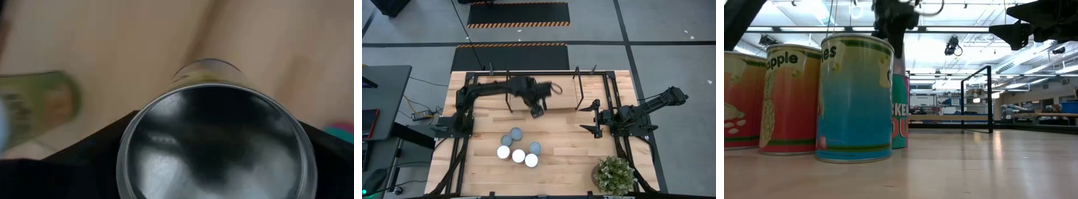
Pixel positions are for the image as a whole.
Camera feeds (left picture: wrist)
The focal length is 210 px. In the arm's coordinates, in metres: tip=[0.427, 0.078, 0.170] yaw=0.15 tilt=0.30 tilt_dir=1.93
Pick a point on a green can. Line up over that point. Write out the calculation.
Green can: at (33, 111)
Going straight down, the gripper lands at: (208, 94)
Offset right in the image ≈ -0.142 m
Offset up in the image ≈ -0.003 m
Image right, in the arm's axes = (cos(yaw), sin(yaw)) = (cos(0.15), sin(0.15)) = (0.989, 0.149)
Image up, in the arm's axes = (-sin(yaw), cos(yaw)) = (-0.149, 0.989)
Move = offset right × image right + offset up × image up = -0.142 × (0.989, 0.149) + (-0.003) × (-0.149, 0.989) = (-0.140, -0.024) m
Target = tip + move = (0.427, 0.078) + (-0.140, -0.024) = (0.287, 0.054) m
Length of the move = √((-0.140)² + (-0.024)²) = 0.142 m
Already lined up (within 0.02 m)? 0.142 ≥ 0.02, so no
